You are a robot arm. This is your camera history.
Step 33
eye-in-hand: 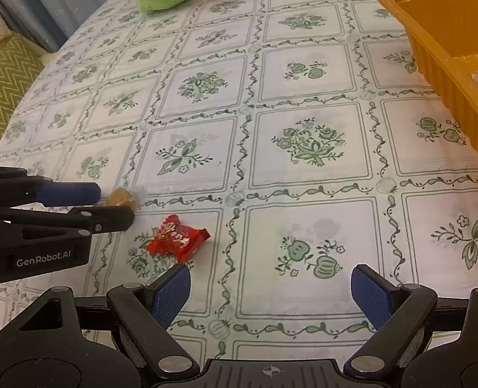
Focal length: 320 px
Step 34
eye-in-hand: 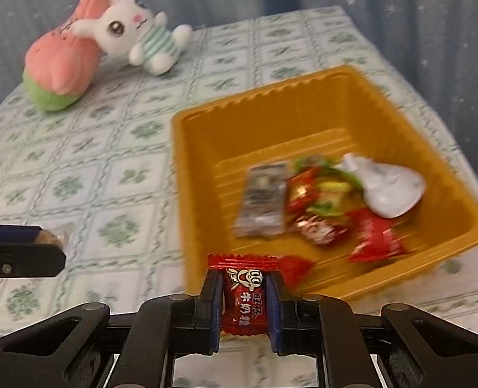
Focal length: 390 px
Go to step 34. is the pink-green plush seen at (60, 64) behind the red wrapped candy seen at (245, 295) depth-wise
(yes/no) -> Yes
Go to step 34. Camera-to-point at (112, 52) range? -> It's roughly 24.1 inches from the lens.
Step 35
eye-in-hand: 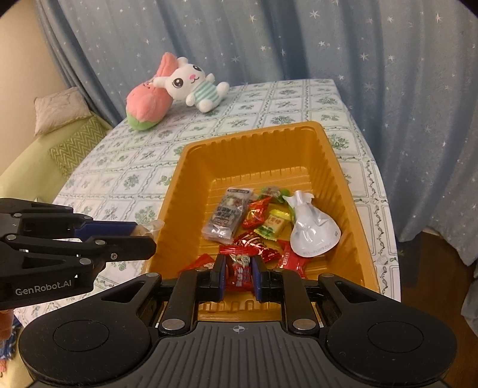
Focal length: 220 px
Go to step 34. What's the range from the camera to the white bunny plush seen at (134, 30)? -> The white bunny plush seen at (134, 30) sits about 23.8 inches away.
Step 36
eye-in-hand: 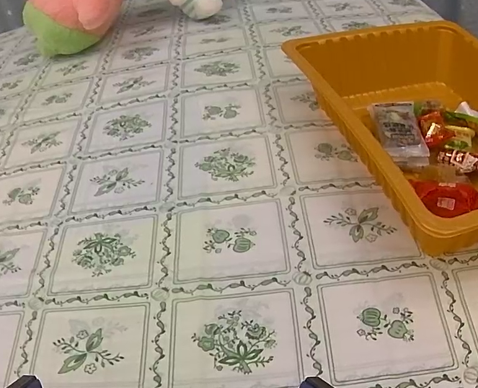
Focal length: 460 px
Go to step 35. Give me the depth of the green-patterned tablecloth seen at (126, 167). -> Close to 19.4 inches.
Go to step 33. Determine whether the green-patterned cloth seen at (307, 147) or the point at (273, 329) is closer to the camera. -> The point at (273, 329) is the nearer one.
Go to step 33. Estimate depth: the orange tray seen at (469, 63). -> Roughly 9.0 inches from the viewpoint.
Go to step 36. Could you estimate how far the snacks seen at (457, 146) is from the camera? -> That's 15.3 inches.
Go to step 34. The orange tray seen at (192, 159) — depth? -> The camera is 15.3 inches from the orange tray seen at (192, 159).
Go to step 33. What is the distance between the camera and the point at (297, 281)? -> It's 7.1 inches away.
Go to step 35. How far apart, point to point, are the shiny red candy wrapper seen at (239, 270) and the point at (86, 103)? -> Estimated: 67.3 inches.
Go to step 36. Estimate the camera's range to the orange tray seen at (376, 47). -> Around 18.1 inches.
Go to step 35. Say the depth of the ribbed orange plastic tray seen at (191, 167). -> About 13.1 inches.
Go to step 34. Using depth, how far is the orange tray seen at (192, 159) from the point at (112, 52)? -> Estimated: 13.6 inches.
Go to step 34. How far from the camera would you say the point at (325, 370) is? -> The depth is 2.6 inches.
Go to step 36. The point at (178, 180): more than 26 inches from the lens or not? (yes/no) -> No
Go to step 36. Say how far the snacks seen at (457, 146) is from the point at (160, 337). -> They're about 12.0 inches apart.
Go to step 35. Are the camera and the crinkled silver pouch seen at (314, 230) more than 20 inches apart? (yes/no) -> No
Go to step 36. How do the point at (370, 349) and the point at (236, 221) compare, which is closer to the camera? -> The closer one is the point at (370, 349).
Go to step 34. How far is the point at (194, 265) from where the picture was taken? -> 10.7 inches, roughly.
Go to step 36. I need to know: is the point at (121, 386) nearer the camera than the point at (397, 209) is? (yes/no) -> Yes
